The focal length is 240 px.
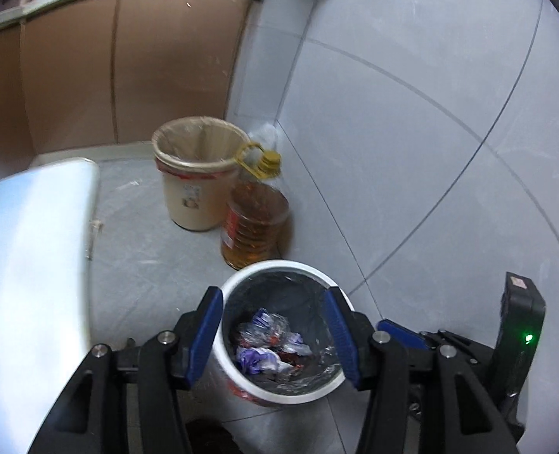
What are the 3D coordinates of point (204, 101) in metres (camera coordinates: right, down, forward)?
(-0.280, -0.473, 0.781)

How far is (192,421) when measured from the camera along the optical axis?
0.334 m

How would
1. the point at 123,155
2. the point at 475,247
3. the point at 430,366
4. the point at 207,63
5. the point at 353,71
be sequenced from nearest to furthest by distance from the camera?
the point at 430,366
the point at 475,247
the point at 353,71
the point at 207,63
the point at 123,155

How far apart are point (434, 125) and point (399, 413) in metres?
0.326

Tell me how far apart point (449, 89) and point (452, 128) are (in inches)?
2.17

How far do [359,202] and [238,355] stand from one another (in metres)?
0.369

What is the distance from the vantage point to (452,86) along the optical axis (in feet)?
0.670

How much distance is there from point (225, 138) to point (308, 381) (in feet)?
2.221

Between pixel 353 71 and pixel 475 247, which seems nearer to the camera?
pixel 475 247

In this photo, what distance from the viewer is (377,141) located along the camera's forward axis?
13.94 inches

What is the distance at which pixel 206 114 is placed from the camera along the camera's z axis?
825 millimetres

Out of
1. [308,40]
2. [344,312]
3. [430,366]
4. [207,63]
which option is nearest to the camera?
[430,366]

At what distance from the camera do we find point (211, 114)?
83.0cm

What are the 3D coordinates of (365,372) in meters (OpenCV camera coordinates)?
(0.029, 0.049, 0.066)

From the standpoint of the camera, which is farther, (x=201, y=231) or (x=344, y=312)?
(x=201, y=231)

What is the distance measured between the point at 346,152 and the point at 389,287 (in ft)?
0.850

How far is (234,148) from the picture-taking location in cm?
68.9

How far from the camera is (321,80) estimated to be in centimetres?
48.5

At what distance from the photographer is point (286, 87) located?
2.153ft

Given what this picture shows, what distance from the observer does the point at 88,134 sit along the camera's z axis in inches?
26.71

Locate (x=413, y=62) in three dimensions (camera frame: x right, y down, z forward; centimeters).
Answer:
(20.2, -24.5, 25.0)

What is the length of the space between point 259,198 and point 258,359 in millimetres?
364

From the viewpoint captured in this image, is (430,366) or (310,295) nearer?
(430,366)
